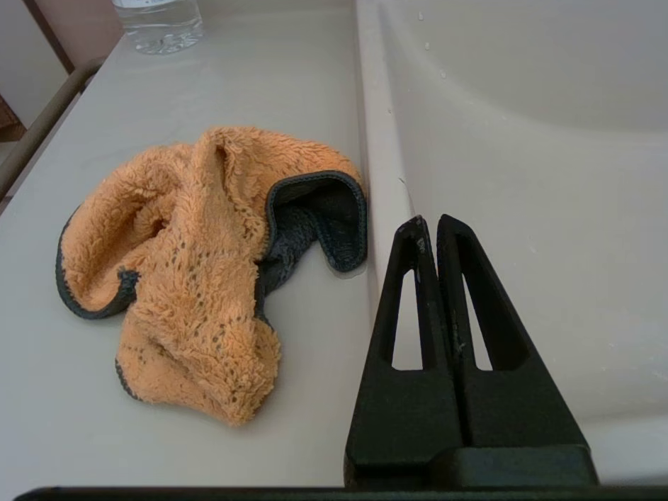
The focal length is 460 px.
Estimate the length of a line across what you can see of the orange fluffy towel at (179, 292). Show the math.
Physical size ≈ 14.3 cm
Endpoints: (119, 378), (290, 136)
Size in the image = √((290 − 119)² + (378 − 136)²) = 296 px
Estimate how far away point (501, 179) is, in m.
0.357
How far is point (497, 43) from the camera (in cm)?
40.5
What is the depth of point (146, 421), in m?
0.191
